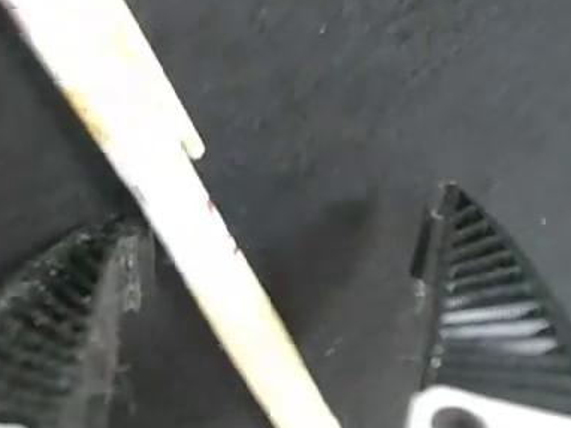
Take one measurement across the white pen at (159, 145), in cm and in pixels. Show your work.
Actual size ≈ 1.6 cm
Opposite edges: (117, 173), (191, 125)
Size in the image = √((191 − 117)² + (173 − 125)²) = 88 px
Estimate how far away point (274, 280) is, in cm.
14.1
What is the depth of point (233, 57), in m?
0.122
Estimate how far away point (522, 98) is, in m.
0.145
